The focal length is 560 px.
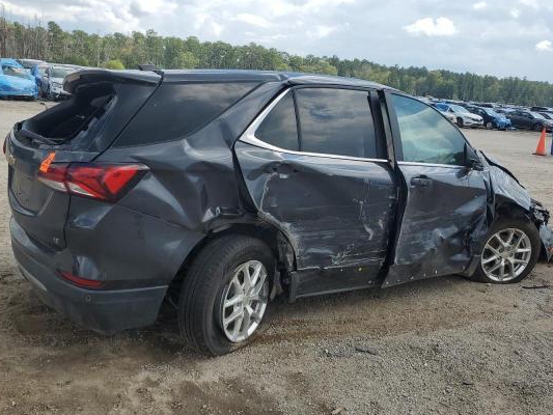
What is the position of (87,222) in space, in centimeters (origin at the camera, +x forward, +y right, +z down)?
(296, -100, 8)

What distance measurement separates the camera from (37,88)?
2617 centimetres

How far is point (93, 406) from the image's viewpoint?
116 inches

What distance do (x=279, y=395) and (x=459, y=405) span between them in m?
1.04

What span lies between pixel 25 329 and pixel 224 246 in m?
1.51

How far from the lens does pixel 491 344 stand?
159 inches

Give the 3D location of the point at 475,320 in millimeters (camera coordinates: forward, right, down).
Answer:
(4476, 1588, 898)

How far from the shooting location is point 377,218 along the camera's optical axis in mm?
4109

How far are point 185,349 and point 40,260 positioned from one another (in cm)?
106

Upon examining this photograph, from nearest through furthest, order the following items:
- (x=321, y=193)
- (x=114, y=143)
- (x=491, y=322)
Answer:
(x=114, y=143), (x=321, y=193), (x=491, y=322)

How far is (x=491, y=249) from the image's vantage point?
5279 mm

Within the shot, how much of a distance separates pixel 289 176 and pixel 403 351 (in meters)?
1.45

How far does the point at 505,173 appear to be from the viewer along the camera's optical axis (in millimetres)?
5547

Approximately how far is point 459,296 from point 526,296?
2.15 ft

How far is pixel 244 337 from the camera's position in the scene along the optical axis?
369 centimetres

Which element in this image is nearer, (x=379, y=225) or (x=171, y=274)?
(x=171, y=274)

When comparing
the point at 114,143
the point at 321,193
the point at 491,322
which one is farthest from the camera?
the point at 491,322

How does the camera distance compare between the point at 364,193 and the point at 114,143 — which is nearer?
the point at 114,143

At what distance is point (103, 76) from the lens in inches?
133

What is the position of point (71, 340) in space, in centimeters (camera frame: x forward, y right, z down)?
(360, -133, 86)

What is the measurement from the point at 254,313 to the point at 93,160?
1.48 m

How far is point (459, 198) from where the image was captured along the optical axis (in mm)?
4708

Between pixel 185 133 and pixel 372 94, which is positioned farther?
pixel 372 94
